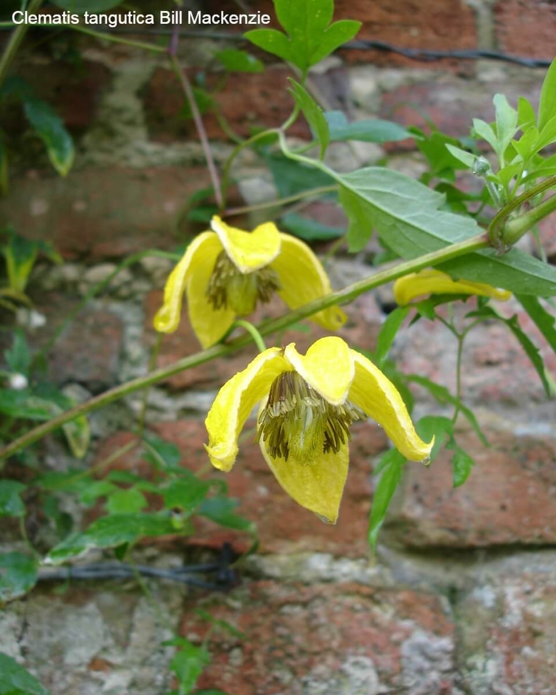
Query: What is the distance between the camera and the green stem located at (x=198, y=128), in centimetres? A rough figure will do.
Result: 37
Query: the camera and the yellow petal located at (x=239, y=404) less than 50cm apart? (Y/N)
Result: Y
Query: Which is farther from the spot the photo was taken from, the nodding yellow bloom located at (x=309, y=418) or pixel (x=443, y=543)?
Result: pixel (x=443, y=543)
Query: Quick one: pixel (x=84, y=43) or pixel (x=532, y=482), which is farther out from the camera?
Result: pixel (x=84, y=43)
